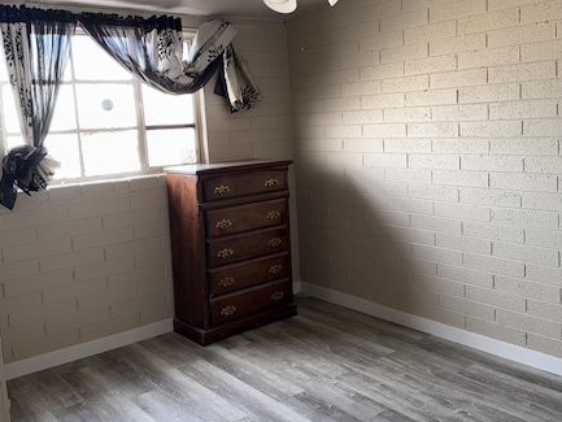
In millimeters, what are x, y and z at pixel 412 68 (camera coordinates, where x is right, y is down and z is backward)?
(838, -912, -3464)

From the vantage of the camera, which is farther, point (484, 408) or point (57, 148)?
point (57, 148)

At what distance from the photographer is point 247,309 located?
12.6 feet

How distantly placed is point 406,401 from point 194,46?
8.92 ft

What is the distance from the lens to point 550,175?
2835 mm

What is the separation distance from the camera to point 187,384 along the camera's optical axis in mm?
3167

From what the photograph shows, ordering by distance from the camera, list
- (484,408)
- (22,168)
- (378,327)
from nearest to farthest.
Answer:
1. (484,408)
2. (22,168)
3. (378,327)

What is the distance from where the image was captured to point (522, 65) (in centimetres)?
287

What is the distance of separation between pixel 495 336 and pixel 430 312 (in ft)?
1.54

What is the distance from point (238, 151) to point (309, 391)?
1.98 m

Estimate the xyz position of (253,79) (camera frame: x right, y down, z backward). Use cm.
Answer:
(-21, -102, -425)

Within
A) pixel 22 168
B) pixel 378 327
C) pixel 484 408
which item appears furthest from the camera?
pixel 378 327

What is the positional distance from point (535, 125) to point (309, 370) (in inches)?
72.6

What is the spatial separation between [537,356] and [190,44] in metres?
3.08

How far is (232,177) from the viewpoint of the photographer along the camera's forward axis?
3.69 m

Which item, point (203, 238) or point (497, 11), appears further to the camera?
point (203, 238)

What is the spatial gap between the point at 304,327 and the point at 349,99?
1656 mm

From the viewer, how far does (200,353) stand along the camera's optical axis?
3.58 m

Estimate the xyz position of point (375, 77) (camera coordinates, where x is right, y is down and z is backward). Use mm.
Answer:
(650, -917, -3724)

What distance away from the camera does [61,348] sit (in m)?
3.56

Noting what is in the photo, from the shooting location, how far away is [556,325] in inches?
116

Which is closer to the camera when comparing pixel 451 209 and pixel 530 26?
pixel 530 26

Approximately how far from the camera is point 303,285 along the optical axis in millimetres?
4689
